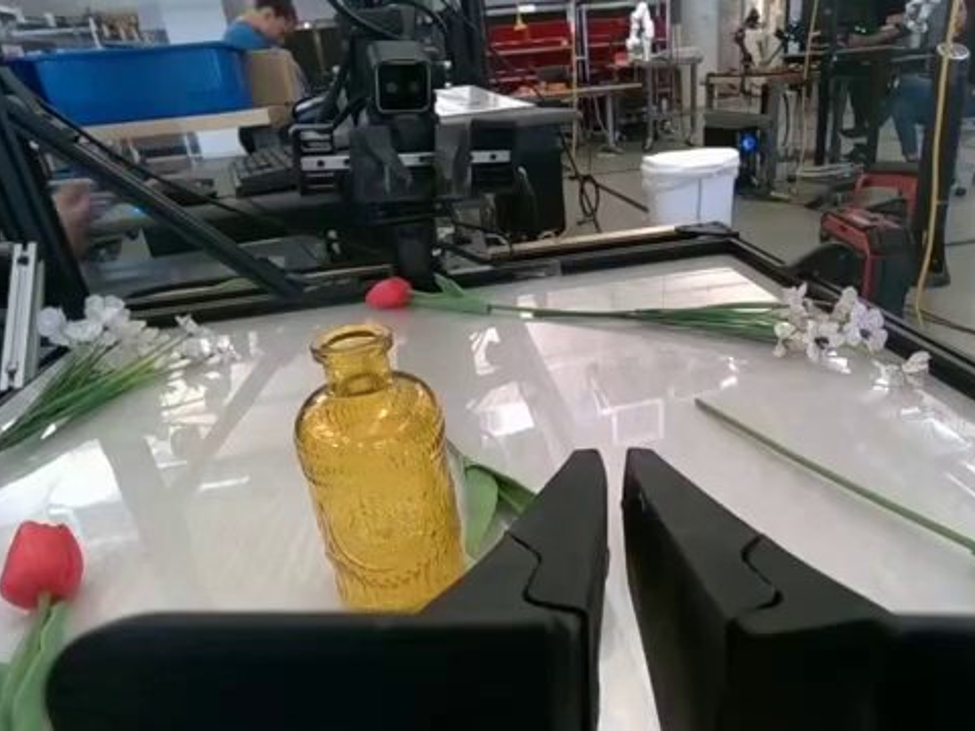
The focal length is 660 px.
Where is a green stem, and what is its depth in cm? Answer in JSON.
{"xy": [813, 466], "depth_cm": 36.5}
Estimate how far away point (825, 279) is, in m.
0.633
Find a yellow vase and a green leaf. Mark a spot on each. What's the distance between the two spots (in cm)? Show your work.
Yellow vase: pixel (370, 423), depth ≈ 26.5 cm
Green leaf: pixel (478, 480), depth ≈ 38.6 cm
Gap across the image ≈ 5.3 cm
Depth gap = 38.6 - 26.5 = 12.1 cm
Distance = √(gap across the image² + depth gap²) = √(5.3² + 12.1²) = 13.2 cm
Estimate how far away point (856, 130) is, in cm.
417.2
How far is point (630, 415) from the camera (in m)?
0.450
